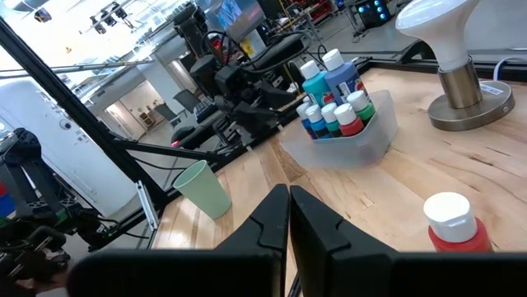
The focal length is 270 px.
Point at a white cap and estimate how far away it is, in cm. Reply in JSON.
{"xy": [447, 209], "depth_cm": 17.5}
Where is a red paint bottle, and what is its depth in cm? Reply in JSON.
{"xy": [352, 126], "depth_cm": 39.2}
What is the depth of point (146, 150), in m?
0.746
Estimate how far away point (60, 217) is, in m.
0.745
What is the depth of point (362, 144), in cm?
38.4
